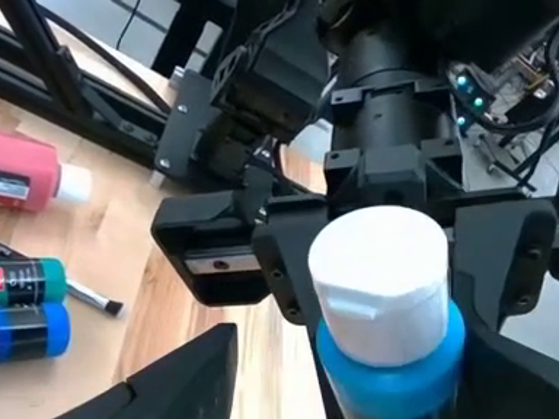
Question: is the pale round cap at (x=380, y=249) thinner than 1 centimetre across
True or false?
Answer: false

